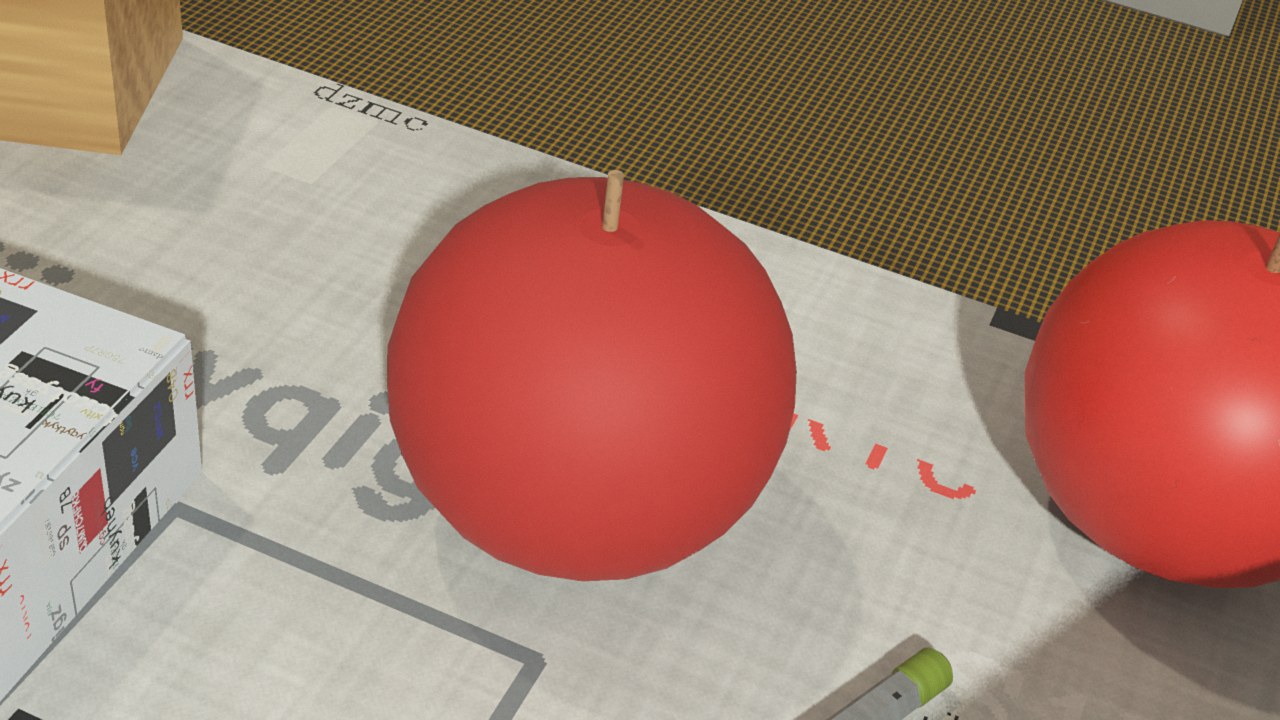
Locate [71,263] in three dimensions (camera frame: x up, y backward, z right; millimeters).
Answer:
(20, -350, -118)

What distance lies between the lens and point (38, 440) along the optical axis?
26.6cm

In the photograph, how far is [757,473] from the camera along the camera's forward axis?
0.277 m

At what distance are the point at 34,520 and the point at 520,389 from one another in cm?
7.7

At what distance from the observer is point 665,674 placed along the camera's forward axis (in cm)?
28.6

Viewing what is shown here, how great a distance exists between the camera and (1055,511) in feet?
1.069

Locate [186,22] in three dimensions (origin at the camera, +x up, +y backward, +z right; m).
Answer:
(0.340, -1.705, -0.457)

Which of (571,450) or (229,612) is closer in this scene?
(571,450)

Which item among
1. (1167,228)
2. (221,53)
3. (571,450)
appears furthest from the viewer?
(221,53)

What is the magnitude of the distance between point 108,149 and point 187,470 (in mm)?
108

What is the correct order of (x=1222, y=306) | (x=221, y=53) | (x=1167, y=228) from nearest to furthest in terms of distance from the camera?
(x=1222, y=306), (x=1167, y=228), (x=221, y=53)

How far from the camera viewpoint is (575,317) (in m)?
0.259

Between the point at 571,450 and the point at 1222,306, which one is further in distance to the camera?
the point at 1222,306

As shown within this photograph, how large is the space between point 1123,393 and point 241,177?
20.1cm

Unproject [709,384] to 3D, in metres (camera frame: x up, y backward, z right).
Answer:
(-0.004, -0.263, 0.011)

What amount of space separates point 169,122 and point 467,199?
0.240 feet

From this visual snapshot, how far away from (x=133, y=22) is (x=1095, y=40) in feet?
5.407

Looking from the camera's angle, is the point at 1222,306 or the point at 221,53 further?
the point at 221,53

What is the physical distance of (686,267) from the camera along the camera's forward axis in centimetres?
26.8

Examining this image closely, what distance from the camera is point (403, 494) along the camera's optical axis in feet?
1.020

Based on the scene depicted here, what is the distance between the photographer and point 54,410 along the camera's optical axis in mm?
271

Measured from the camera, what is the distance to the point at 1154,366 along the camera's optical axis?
28.0 centimetres

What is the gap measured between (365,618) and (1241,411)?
0.489ft
